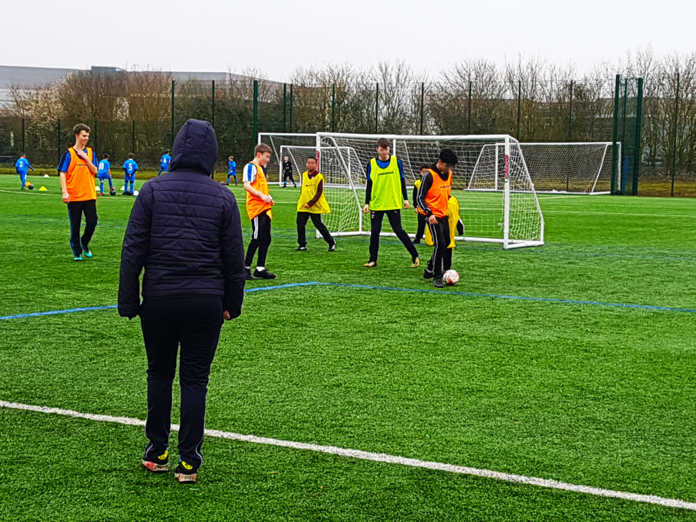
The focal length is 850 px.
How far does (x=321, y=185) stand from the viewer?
48.2ft

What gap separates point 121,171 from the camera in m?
51.1

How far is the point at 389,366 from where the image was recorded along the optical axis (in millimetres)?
6633

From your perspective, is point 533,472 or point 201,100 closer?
point 533,472

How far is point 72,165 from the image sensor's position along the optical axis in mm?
12242

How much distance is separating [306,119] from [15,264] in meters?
34.7

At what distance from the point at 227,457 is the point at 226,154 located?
133ft

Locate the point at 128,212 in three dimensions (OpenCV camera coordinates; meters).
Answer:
(-6.17, -1.36, 23.86)

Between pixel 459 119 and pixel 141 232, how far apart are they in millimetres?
41152

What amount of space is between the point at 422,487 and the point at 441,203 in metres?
6.86

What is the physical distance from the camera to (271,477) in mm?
4266

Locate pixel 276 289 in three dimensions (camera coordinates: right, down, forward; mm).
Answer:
(-884, 356, 10484)

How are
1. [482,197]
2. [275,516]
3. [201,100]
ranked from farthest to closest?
[201,100] → [482,197] → [275,516]

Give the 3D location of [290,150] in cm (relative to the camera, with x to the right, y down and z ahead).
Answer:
(-278, -536, 4122)

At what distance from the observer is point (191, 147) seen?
4234mm

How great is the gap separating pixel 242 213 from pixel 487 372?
19714mm

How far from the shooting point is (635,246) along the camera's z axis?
16359 millimetres

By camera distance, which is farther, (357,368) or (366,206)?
(366,206)

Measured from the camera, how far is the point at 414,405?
5570 mm

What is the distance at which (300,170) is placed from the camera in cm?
3862

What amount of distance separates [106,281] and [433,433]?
23.0 feet

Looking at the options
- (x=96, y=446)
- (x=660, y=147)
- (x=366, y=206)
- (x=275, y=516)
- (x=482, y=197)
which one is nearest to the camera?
(x=275, y=516)
